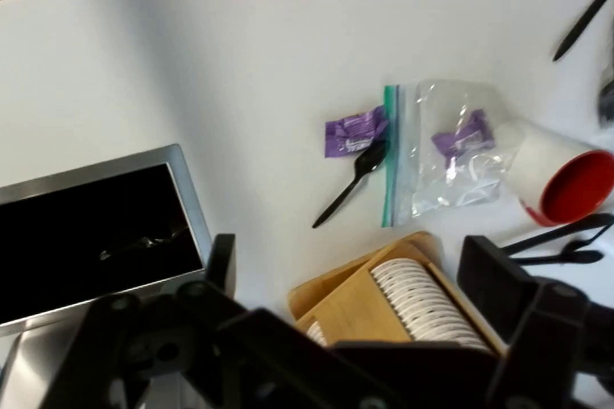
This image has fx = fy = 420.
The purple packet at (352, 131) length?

6.9 centimetres

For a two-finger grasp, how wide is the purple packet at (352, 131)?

3.9 centimetres

